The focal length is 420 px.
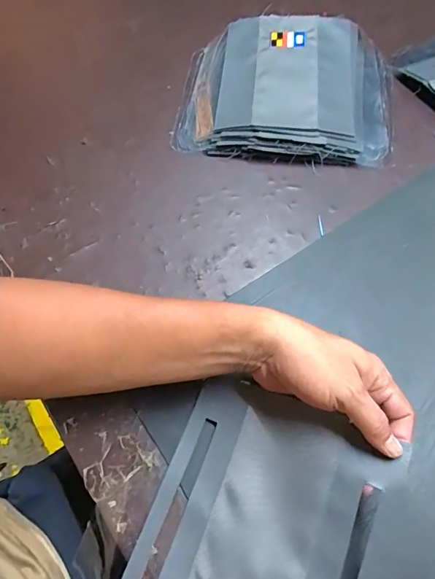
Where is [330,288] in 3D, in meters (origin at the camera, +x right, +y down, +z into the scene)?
(0.117, -0.001, 0.430)

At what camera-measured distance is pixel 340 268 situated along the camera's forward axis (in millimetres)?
440

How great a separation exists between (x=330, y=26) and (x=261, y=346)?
0.518m

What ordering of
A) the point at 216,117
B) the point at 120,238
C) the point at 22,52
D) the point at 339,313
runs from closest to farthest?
the point at 339,313 → the point at 120,238 → the point at 216,117 → the point at 22,52

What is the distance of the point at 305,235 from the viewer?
0.465 m

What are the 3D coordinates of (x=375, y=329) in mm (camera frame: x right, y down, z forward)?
(153, 39, 402)

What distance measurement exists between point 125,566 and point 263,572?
0.106 metres

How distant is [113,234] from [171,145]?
0.155m

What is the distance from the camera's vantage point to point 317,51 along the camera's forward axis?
576 mm

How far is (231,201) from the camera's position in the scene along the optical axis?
1.622 feet

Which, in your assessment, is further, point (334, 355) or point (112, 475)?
point (112, 475)

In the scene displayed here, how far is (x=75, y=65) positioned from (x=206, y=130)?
0.649 metres

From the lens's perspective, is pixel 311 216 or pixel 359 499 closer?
pixel 359 499

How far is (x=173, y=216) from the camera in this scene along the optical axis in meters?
0.483

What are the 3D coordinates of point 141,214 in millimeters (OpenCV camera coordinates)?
(-89, -88, 488)

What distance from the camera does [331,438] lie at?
1.065 feet

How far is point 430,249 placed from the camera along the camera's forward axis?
44.6cm

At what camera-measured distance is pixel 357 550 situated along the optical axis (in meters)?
0.299

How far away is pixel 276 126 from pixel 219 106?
0.087m

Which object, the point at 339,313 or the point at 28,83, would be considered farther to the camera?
the point at 28,83

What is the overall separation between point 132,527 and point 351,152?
18.20 inches

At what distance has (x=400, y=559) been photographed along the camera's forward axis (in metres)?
0.309

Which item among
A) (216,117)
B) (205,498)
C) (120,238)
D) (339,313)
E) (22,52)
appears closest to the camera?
(205,498)
